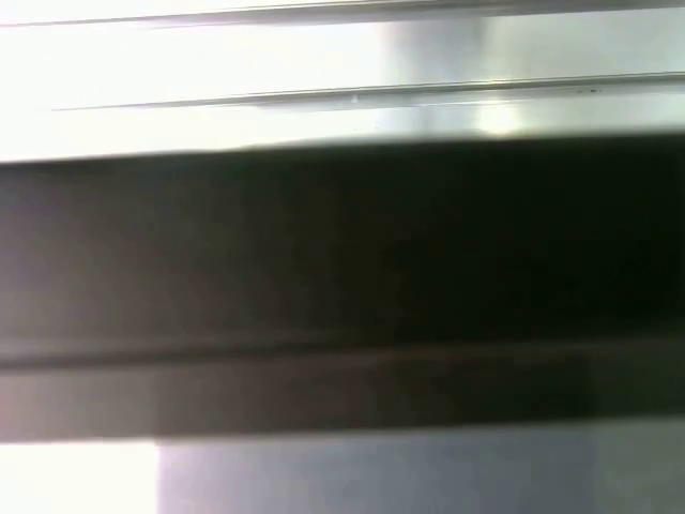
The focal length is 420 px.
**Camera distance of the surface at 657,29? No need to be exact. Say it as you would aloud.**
nineteen centimetres

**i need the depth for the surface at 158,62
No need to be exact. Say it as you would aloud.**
nineteen centimetres

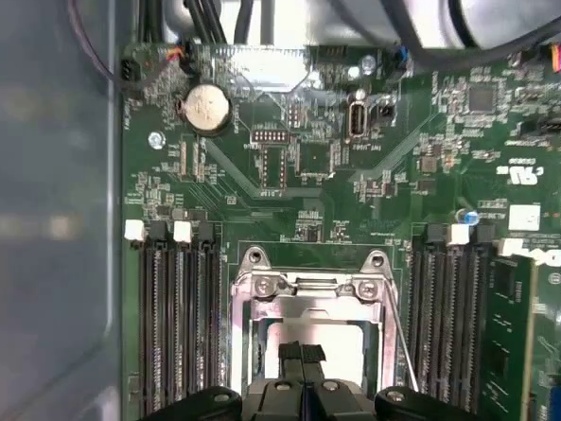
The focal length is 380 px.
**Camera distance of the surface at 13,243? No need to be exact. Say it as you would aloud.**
eleven centimetres

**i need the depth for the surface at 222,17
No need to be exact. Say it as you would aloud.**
nineteen centimetres

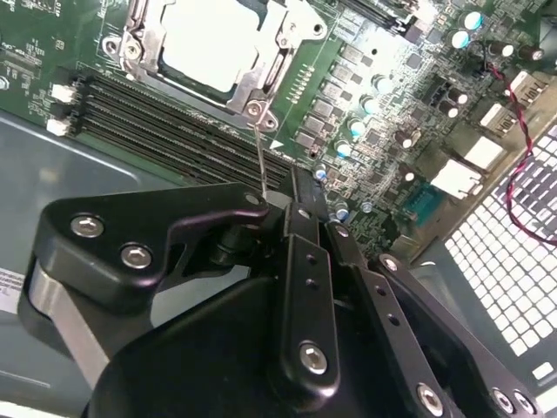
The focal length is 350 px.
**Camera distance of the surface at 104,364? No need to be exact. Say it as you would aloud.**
six centimetres

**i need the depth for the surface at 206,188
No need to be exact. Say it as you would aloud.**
ten centimetres

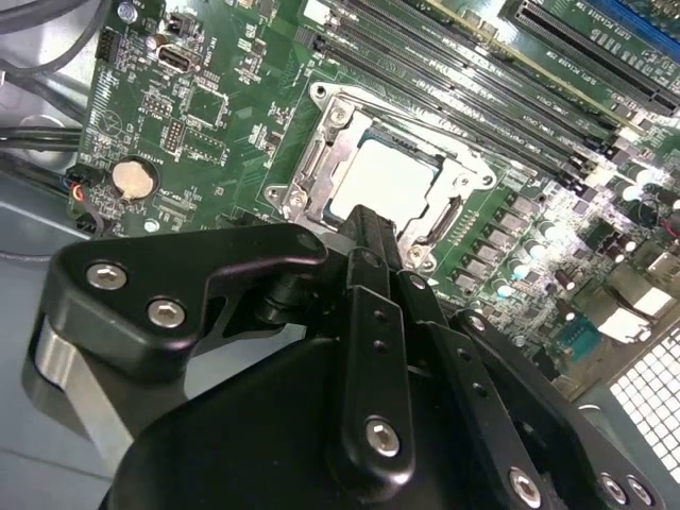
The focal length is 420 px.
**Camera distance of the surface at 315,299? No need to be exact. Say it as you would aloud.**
eleven centimetres

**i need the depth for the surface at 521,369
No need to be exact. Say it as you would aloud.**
ten centimetres

